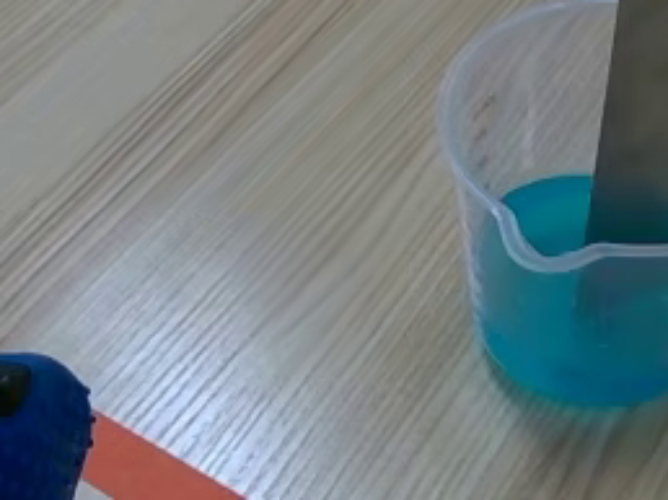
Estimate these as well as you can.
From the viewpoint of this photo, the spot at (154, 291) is 340 mm away.
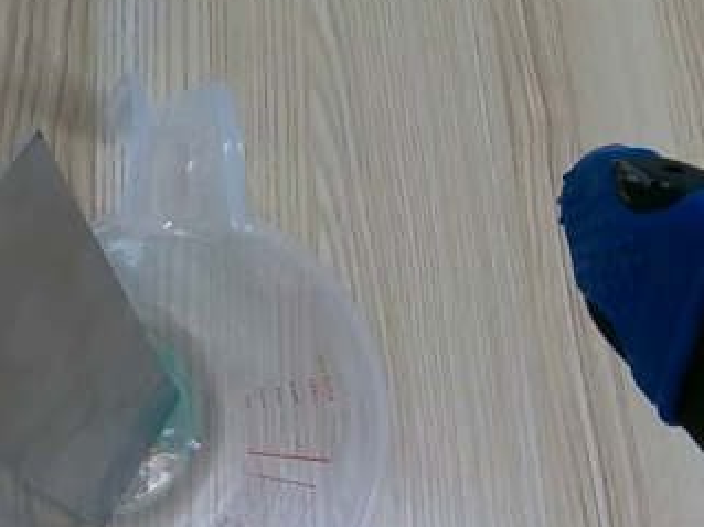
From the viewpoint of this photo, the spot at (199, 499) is 260 mm away.
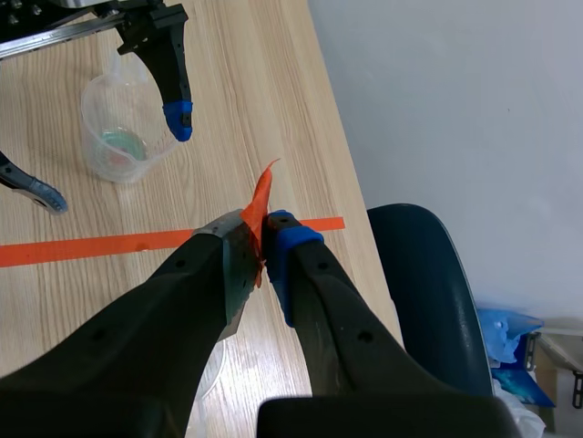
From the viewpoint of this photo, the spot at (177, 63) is 241 mm away.
